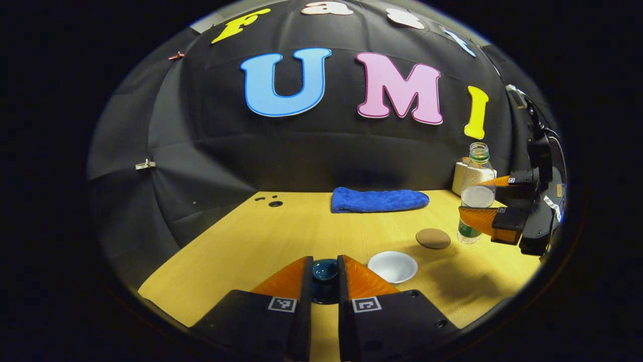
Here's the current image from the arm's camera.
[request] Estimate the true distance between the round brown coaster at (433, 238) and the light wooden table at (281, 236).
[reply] 39.3 cm.
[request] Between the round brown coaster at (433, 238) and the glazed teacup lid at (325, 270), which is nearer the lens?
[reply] The glazed teacup lid.
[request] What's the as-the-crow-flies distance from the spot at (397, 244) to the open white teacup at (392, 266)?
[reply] 12.5 cm.
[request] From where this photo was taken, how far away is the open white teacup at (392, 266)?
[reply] 22.6 cm.
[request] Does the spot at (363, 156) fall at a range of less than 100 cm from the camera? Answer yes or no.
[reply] Yes.
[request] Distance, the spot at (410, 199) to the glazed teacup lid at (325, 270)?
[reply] 51.7 cm.
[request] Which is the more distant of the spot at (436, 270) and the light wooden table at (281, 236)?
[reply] The light wooden table at (281, 236).
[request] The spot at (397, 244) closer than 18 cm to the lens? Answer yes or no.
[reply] No.
